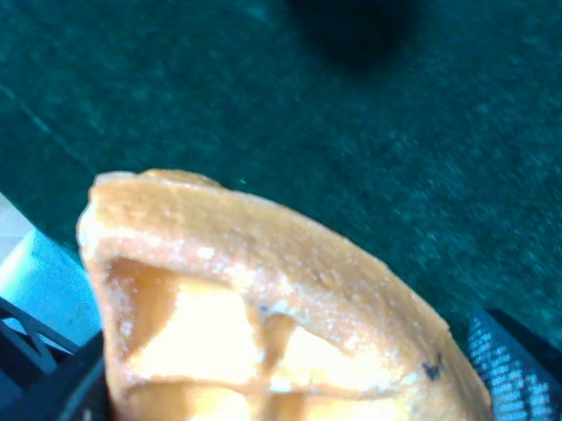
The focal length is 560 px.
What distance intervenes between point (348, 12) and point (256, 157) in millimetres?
97

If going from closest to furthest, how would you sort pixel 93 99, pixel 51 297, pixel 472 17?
1. pixel 472 17
2. pixel 93 99
3. pixel 51 297

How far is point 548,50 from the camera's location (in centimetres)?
29.1

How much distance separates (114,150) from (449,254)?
0.214m

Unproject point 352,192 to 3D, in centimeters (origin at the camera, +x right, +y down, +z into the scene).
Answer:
(4.2, -1.1, 32.9)

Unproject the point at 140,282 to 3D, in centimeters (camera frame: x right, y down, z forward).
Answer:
(-2.2, 1.1, 8.7)

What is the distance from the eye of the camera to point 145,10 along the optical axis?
33.5 centimetres

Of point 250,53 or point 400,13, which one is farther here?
point 250,53

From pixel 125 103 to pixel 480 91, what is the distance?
208 millimetres

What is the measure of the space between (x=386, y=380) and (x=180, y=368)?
3.2cm

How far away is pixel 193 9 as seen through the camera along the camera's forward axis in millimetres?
328

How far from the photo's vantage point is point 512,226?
0.312 metres

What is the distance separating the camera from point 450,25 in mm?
299

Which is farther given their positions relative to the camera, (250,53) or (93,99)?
(93,99)

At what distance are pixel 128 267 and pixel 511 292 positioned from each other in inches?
11.09

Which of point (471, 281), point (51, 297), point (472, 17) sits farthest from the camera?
point (51, 297)

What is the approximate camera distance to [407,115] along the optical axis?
1.028ft

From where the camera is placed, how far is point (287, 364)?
0.289ft

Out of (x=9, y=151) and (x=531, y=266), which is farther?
(x=9, y=151)

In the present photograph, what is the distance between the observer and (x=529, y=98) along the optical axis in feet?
0.976

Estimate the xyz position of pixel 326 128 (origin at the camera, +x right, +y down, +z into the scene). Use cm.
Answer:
(2.6, -4.8, 32.5)

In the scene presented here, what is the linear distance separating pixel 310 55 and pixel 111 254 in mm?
257

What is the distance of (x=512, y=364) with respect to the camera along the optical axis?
0.092m
